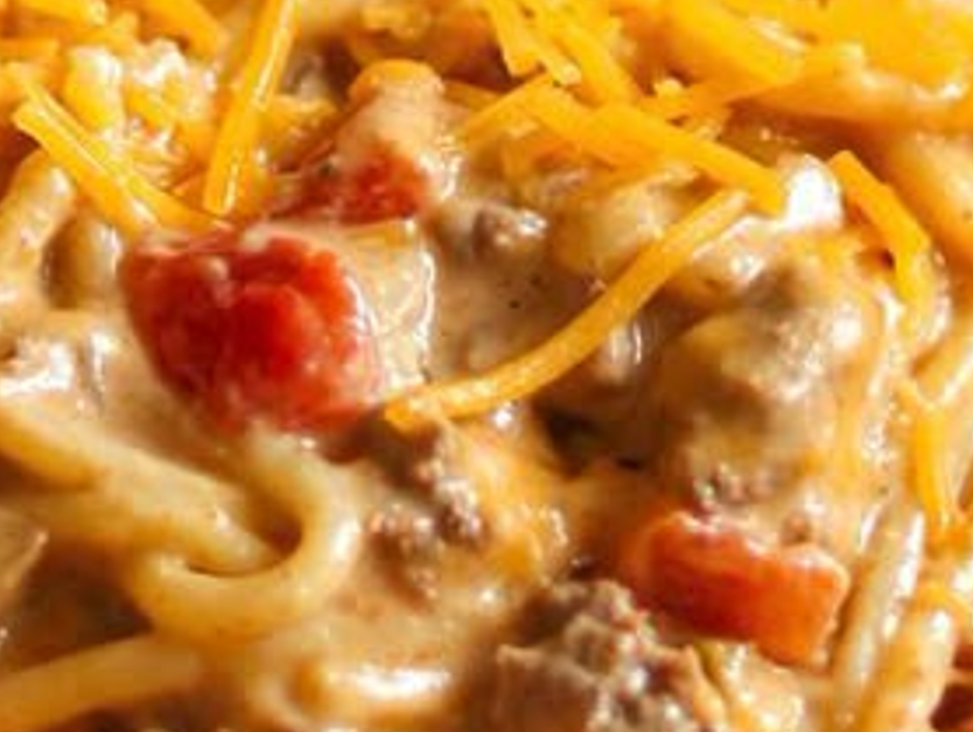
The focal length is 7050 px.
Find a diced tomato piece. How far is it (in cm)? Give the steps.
Location: (257, 327)
Edge pixels: (120, 271), (386, 387)
Size in pixels = √((386 - 120)² + (387 - 271)²) = 290 px
Actual size ≈ 1.8 cm
Distance = focal length · actual size / size in pixels = 7050 · 1.8 / 290 = 43.8 cm
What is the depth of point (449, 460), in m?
0.45
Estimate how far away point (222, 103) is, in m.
0.46
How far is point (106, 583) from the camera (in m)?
0.44
